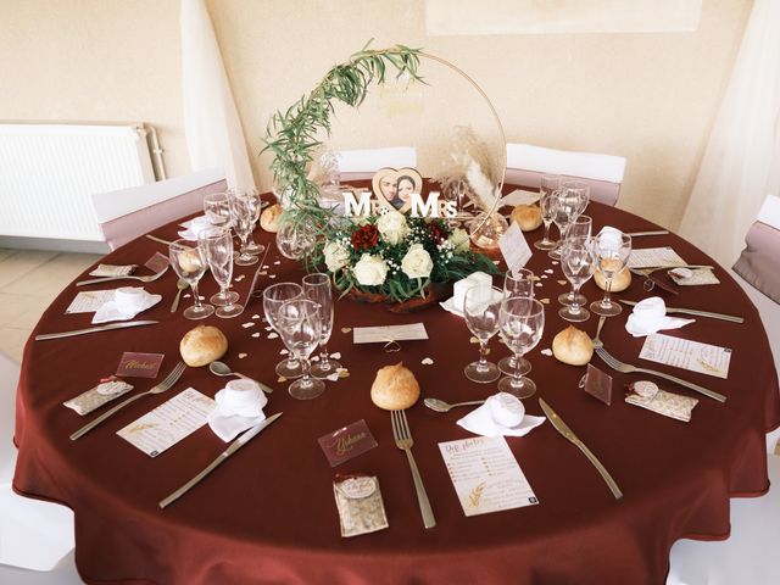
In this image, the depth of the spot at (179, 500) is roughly one hundred five centimetres.
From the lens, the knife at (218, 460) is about one hundred ten centimetres away.
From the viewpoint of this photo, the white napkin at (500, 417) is one hundred twelve centimetres away.
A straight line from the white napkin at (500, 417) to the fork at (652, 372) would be twenty-six centimetres long.
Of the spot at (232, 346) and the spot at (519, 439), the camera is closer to the spot at (519, 439).
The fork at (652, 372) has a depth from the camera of one hundred twenty-four centimetres.
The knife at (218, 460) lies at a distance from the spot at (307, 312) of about twenty-four centimetres.
